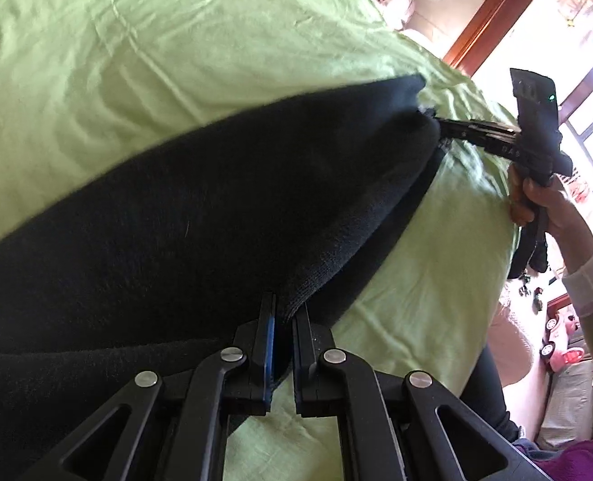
### The spot at [402, 386] — depth? (in centimeters) Answer in a sentence.
The camera depth at the spot at [402, 386] is 6.8 centimetres.

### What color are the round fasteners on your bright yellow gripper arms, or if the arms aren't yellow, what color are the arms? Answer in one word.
Black

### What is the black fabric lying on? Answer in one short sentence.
The black fabric is lying on a light green sheet.

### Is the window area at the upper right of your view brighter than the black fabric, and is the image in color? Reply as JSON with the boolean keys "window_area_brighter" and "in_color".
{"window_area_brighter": true, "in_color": true}

### Need the farther of the spot at [498, 264] and the spot at [307, 420] from the camera. Answer in a sentence.
Between the spot at [498, 264] and the spot at [307, 420], the object deeper in the scene is the spot at [498, 264].

### whether the green bed sheet seen at [145, 63] is farther from the viewer than the spot at [65, 253]
Yes

